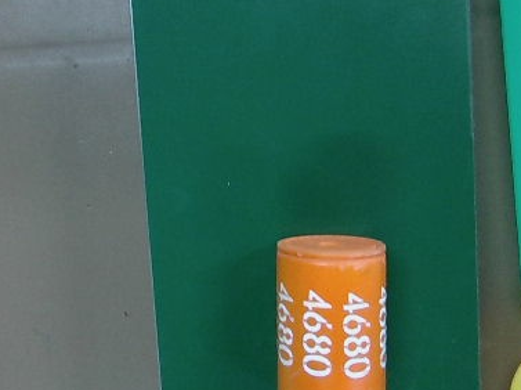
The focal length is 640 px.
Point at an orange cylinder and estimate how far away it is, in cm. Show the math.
Pixel: (332, 275)
Endpoints: (278, 340), (386, 340)
Apparent size = 386 − 278 = 108 px
Real size ≈ 4.5 cm
Depth = focal length × real size ÷ apparent size = 640 × 4.5 ÷ 108 = 26.7 cm
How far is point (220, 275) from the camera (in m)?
0.296
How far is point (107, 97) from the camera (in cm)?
36.4
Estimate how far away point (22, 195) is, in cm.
37.4
